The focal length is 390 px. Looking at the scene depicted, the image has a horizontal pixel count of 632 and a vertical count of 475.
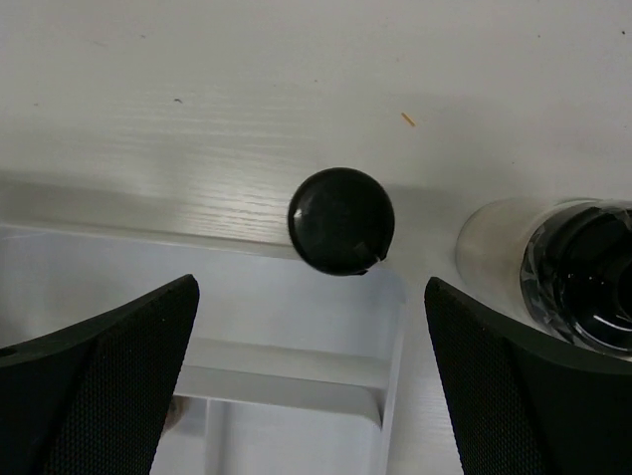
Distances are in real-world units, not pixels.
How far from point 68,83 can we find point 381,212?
0.237m

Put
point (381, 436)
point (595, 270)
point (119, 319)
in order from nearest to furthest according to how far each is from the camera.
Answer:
point (119, 319), point (595, 270), point (381, 436)

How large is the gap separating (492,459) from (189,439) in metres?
0.231

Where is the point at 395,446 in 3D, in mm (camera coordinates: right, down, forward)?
(53, 138, 256)

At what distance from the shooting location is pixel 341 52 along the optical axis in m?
0.243

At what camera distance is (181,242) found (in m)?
0.253

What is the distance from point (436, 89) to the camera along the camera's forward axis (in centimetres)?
24.0

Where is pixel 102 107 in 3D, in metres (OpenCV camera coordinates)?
(-0.140, -0.085, 0.256)

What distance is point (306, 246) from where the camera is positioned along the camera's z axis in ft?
0.483

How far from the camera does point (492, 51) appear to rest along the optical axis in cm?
23.6

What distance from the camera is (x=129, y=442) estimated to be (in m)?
0.101

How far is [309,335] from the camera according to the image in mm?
253

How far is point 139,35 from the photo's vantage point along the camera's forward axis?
25.2 centimetres

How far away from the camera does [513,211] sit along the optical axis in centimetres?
19.1

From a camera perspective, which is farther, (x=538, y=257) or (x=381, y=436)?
(x=381, y=436)

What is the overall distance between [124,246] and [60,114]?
3.83 inches

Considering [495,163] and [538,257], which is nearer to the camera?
[538,257]

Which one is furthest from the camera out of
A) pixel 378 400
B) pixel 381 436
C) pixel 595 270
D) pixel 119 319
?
pixel 378 400

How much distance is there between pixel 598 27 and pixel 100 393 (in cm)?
30.9

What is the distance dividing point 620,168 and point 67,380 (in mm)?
294

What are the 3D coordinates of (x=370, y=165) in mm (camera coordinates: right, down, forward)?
(35, -45, 246)

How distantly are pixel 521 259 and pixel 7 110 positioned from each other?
321mm

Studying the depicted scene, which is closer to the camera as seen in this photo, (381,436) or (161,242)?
(381,436)
